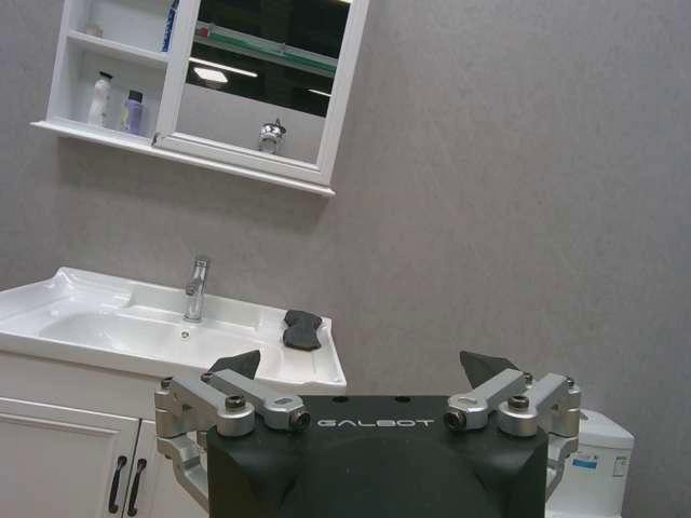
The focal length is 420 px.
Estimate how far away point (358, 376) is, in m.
1.325
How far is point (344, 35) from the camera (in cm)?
110.2
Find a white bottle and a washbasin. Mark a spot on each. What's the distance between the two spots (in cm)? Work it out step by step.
White bottle: at (102, 89), depth: about 109.3 cm
Washbasin: at (84, 317), depth: about 104.0 cm
Difference in the image plane: about 59.5 cm
Depth difference = 109.3 - 104.0 = 5.3 cm
Total distance = sqrt(difference in the image plane^2 + depth difference^2) = sqrt(59.5^2 + 5.3^2) = 59.7 cm
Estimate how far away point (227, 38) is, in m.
1.085
